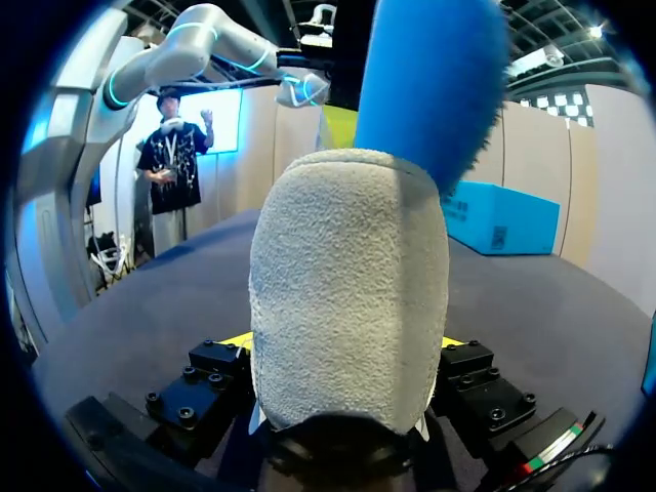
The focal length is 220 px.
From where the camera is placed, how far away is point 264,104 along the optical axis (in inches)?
62.16

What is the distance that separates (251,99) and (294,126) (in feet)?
1.85

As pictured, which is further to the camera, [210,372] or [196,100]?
[196,100]

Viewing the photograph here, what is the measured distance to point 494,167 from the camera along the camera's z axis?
57.64 inches

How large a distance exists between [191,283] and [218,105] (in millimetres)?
2054

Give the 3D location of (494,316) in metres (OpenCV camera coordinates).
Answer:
(0.161, 0.068, 0.180)

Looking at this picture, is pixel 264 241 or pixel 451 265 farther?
pixel 451 265

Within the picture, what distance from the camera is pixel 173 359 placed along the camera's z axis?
0.11m

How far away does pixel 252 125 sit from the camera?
1607 millimetres

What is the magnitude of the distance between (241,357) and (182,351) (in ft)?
0.34

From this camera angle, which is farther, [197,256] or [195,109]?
[195,109]

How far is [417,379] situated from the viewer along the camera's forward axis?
0.175ft

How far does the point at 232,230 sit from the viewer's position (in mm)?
493

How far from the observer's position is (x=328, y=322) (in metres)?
0.05

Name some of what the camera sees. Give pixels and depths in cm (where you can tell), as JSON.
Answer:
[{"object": "insole", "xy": [432, 82]}, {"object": "sneaker", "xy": [350, 298], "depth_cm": 5.3}]

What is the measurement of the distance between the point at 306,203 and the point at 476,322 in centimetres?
20.2

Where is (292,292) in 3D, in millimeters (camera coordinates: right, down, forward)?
(-13, 11, 55)

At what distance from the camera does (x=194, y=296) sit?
0.656ft
